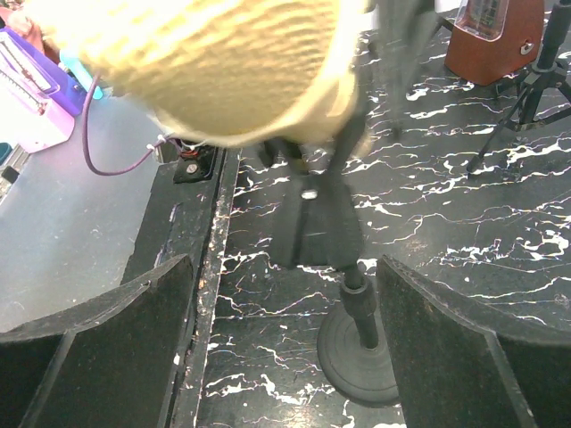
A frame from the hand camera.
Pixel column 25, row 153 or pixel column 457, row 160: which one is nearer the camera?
I'd say pixel column 457, row 160.
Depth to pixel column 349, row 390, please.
Approximately 33.3 cm.
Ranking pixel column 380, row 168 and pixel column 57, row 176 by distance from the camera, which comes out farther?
That would be pixel column 57, row 176.
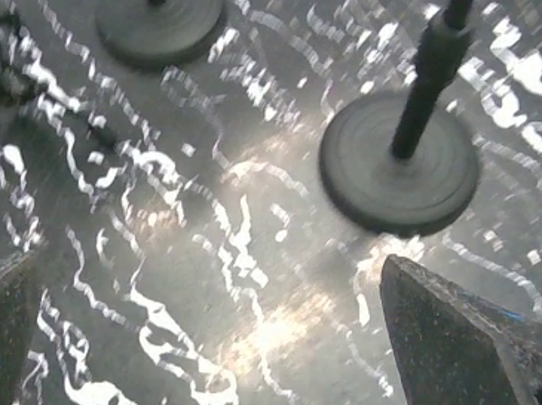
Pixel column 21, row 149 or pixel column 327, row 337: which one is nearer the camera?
I'd say pixel column 327, row 337.
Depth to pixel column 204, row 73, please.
Approximately 45.3 cm.
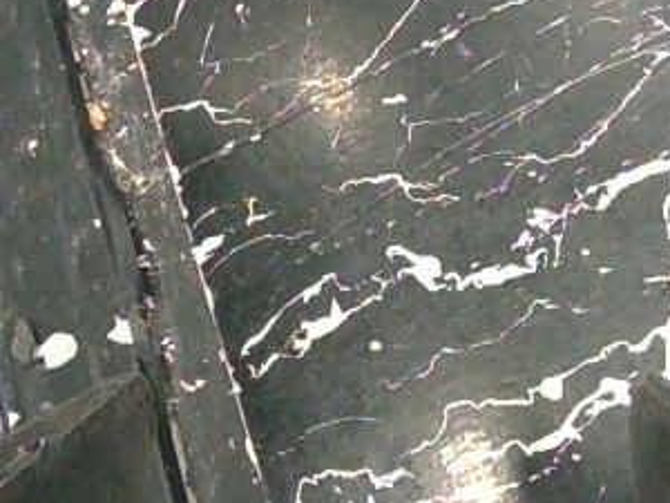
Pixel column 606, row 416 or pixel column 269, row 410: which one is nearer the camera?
I'd say pixel column 606, row 416.
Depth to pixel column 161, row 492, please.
Approximately 31.4 cm.
